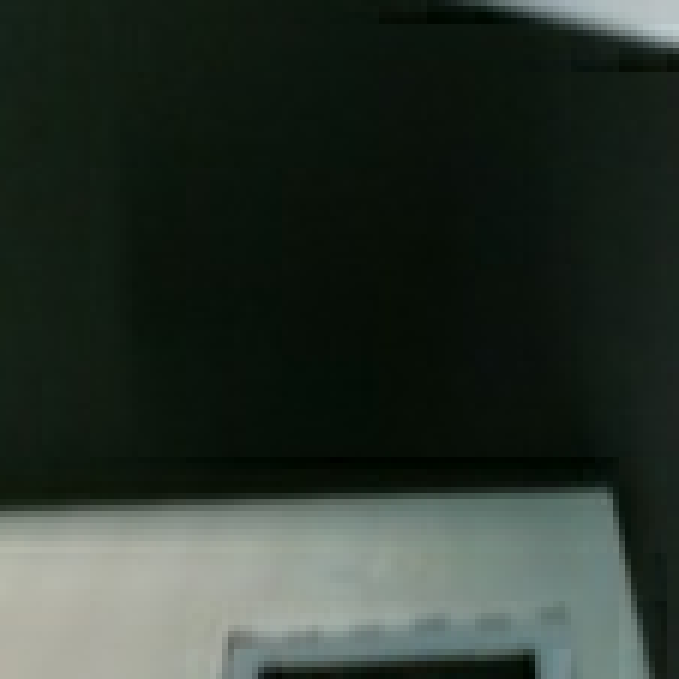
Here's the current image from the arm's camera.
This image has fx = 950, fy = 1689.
Give the 3D distance separating the spot at pixel 339,57 and the spot at pixel 429,375.
0.017 m
Give the 3D distance separating the spot at pixel 267,369 and the spot at pixel 423,393.
1. 0.094 m
2. 0.026 m
3. 0.049 m
4. 0.014 m
4
Give the 3D distance separating the spot at pixel 369,369 and the spot at pixel 597,231.
1. 0.035 m
2. 0.058 m
3. 0.021 m
3
how far away is the spot at pixel 267,369 from the camera in this shot
1. 0.085 m
2. 0.131 m
1
